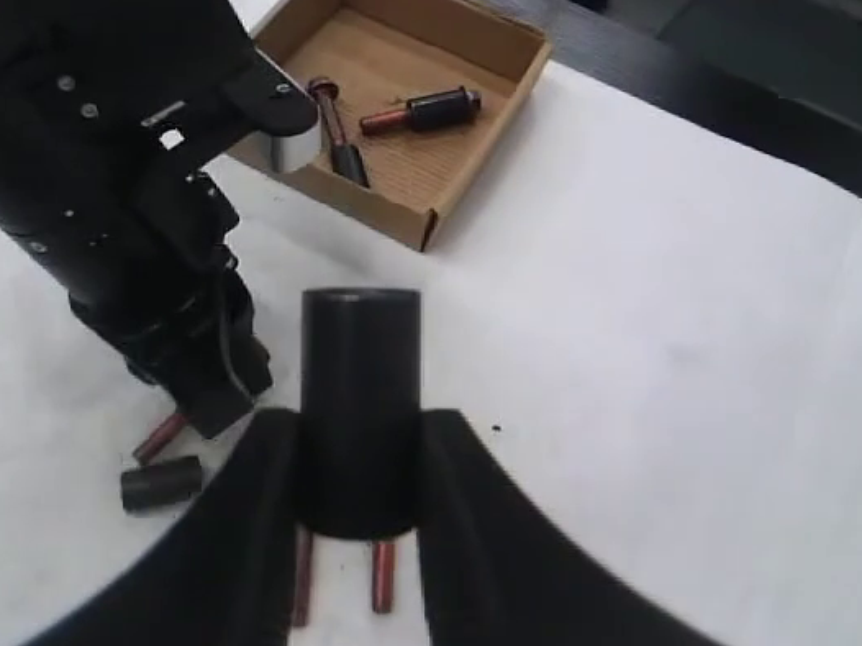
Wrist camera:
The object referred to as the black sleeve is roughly 3 cm long.
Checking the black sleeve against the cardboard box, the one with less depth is the black sleeve.
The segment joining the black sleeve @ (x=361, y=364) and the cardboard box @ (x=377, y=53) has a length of 43 cm.
